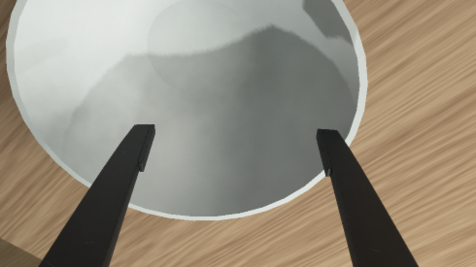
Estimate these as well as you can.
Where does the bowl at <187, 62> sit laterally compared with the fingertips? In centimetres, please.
2.7 cm left
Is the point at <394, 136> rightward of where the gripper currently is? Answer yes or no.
yes
